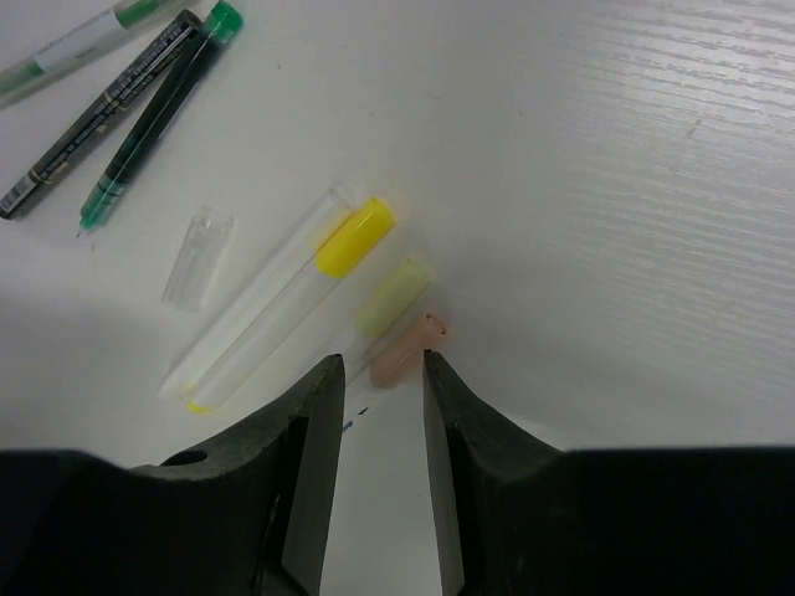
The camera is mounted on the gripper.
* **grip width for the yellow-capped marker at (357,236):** 1.3 centimetres
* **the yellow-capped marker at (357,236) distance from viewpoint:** 16.8 centimetres
